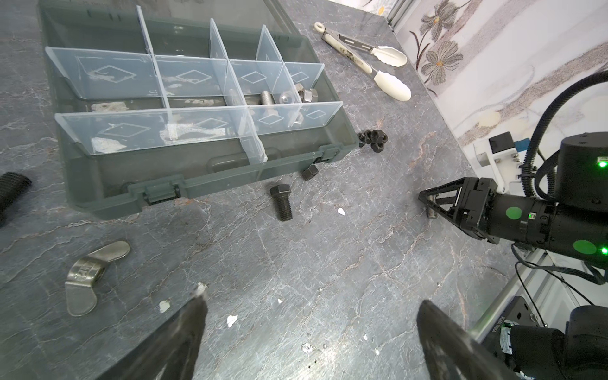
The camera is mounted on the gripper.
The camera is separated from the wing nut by 16 centimetres.
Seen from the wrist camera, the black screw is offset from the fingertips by 3 centimetres left.
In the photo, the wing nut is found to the left of the gripper.
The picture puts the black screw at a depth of 26 centimetres.
